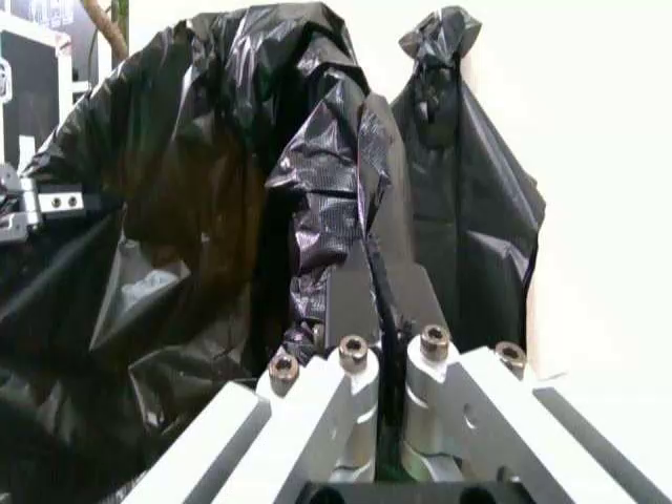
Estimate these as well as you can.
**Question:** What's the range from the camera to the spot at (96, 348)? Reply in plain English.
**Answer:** Depth: 10.2 in.

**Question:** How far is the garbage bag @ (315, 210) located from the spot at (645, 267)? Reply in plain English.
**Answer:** Best guess: 12.9 in.

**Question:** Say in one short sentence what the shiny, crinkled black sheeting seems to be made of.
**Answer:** It seems to be made of thin plastic.

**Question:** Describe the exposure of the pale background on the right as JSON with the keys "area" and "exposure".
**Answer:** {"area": "right background", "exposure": "very bright, overexposed"}

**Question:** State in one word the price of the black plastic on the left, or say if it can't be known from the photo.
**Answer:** Unknown

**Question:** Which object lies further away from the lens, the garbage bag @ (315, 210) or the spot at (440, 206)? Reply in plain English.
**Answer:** I'd go with the spot at (440, 206).

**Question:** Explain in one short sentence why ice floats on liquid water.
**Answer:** Ice floats because it is less dense than liquid water.

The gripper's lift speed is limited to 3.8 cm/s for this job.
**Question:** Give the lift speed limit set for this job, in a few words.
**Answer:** 3.8 cm/s

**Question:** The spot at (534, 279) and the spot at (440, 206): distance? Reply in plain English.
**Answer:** roughly 4.4 in

